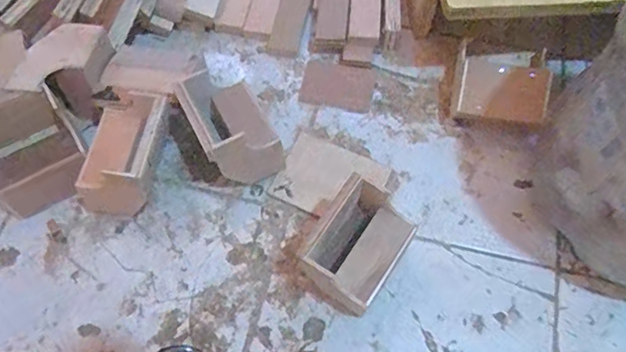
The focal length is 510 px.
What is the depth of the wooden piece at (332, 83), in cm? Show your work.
Opposite edges: (302, 80), (373, 93)
True span ≈ 9.2 cm
Apparent span = √((373 - 302)² + (93 - 80)²) = 72 px
Distance from the camera = focal length · true span / apparent span = 510 · 9.2 / 72 = 65.2 cm
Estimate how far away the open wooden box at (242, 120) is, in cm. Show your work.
Opposite edges: (201, 71), (261, 180)
True span ≈ 14.0 cm
Apparent span = √((261 - 201)² + (180 - 71)²) = 124 px
Distance from the camera = focal length · true span / apparent span = 510 · 14.0 / 124 = 57.6 cm
